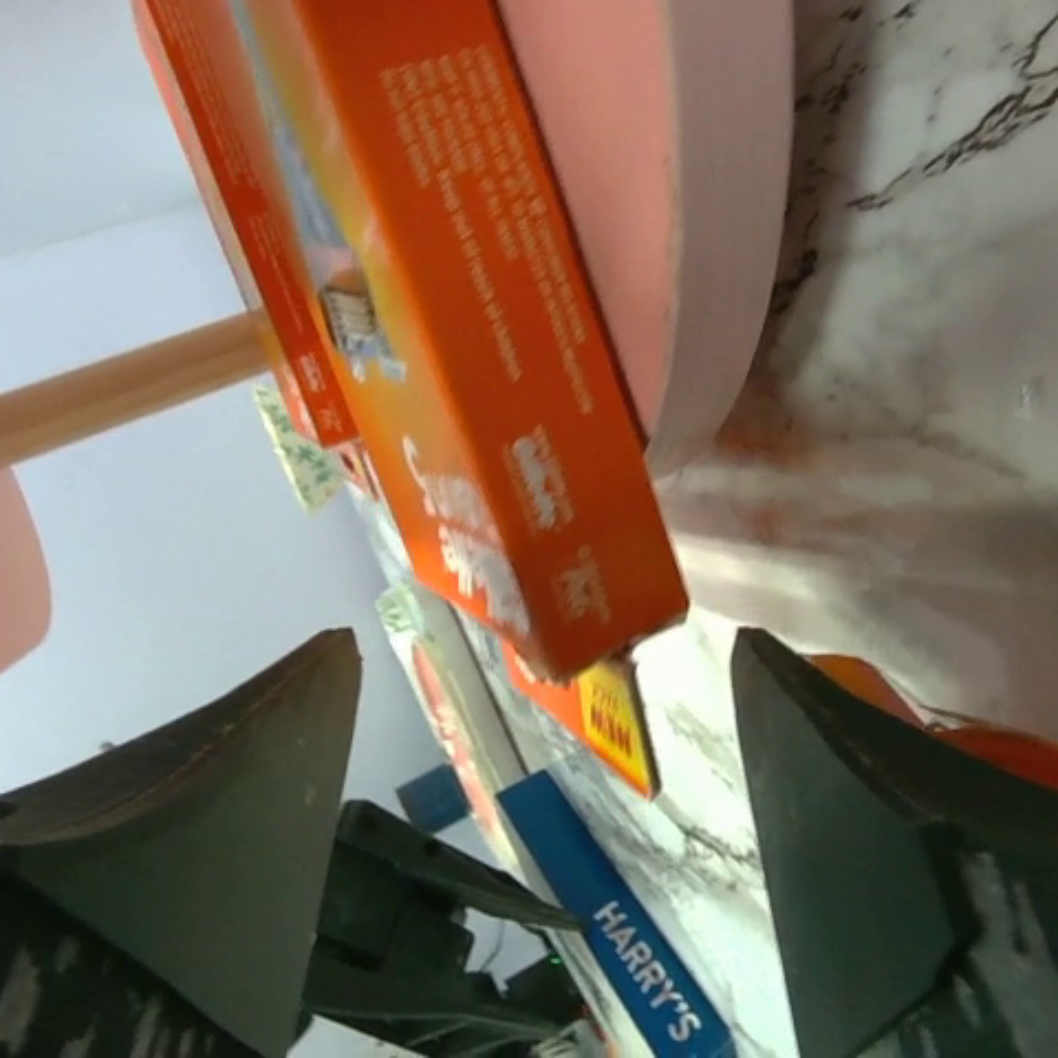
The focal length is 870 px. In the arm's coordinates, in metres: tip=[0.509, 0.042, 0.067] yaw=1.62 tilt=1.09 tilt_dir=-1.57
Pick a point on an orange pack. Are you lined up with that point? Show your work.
Orange pack: at (488, 402)
Going straight down, the gripper lands at: (774, 547)
Error right in the image ≈ -0.008 m
Error up in the image ≈ 0.049 m
Image right, in the arm's axes = (cos(yaw), sin(yaw)) = (cos(1.62), sin(1.62)) = (-0.049, 0.999)
Image up, in the arm's axes = (-sin(yaw), cos(yaw)) = (-0.999, -0.049)
Move = error right × image right + error up × image up = -0.008 × (-0.049, 0.999) + 0.049 × (-0.999, -0.049) = (-0.049, -0.010) m
Target = tip + move = (0.509, 0.042) + (-0.049, -0.010) = (0.460, 0.032) m
Distance to move = √((-0.049)² + (-0.010)²) = 0.050 m
Lined up (within 0.02 m)? 0.050 ≥ 0.02, so no
